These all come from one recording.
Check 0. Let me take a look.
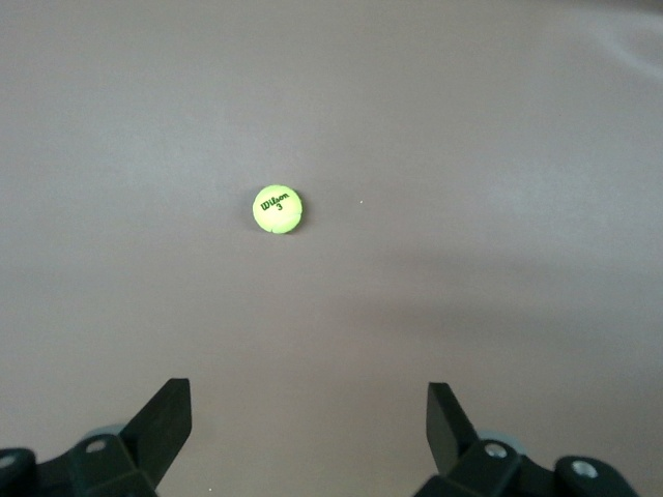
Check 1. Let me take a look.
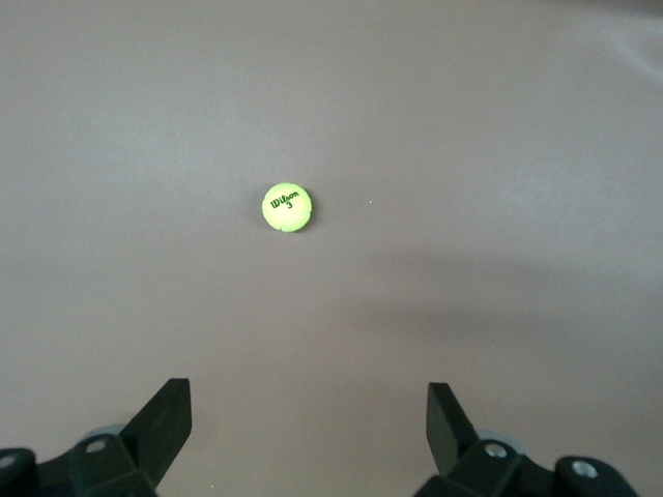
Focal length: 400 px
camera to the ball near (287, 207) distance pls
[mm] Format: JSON {"result_mm": 545}
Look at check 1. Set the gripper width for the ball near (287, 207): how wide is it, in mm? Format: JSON {"result_mm": 70}
